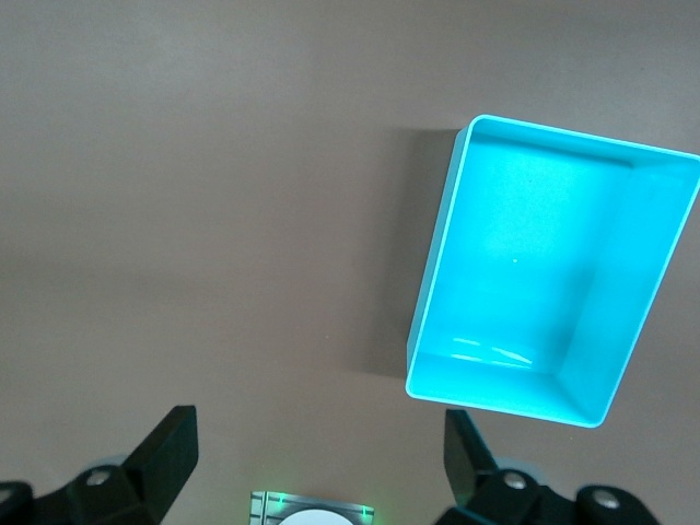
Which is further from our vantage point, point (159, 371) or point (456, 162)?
point (159, 371)

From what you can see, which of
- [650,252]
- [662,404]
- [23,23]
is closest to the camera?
[650,252]

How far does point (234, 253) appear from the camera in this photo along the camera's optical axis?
55.5 centimetres

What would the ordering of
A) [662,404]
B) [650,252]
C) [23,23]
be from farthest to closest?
1. [662,404]
2. [23,23]
3. [650,252]

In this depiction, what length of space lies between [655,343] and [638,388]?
71mm

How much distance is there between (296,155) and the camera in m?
0.518

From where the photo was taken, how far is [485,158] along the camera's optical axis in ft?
1.684

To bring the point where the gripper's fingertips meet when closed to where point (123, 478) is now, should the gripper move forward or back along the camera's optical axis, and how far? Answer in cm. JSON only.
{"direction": "back", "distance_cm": 5.6}

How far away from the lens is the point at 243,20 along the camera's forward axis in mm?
478

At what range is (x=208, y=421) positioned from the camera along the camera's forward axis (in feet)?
2.060

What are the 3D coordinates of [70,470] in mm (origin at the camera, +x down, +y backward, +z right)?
(326, -660, -444)

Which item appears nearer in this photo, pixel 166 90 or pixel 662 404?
pixel 166 90

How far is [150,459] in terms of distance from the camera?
0.378 feet

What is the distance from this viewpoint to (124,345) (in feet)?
1.957

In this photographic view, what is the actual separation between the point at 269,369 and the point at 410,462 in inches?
10.15

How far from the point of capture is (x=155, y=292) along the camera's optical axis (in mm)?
573

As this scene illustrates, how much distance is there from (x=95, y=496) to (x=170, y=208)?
0.491m

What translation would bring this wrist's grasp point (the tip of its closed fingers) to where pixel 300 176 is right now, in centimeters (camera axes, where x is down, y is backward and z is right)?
(-16.8, -36.2, -5.4)

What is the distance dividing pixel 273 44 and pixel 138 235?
295mm

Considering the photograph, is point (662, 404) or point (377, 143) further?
point (662, 404)

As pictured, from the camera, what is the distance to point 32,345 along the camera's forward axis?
60.0cm

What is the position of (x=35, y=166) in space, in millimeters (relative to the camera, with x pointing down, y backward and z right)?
(-123, -530, -401)

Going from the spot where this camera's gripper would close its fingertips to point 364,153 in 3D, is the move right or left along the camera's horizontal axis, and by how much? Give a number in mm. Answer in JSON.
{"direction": "right", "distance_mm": 26}

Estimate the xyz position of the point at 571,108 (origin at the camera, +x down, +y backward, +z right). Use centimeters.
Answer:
(-18.3, -49.5, 25.8)

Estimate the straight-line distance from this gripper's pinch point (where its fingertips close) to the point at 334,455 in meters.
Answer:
0.528

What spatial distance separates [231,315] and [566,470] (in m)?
0.549

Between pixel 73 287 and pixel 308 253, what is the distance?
1.077ft
